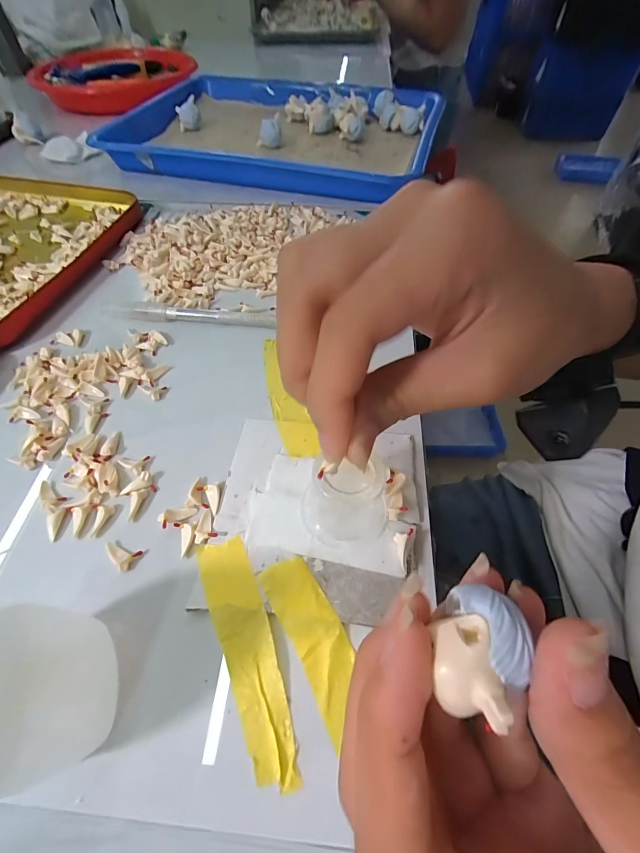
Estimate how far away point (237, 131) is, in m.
0.40
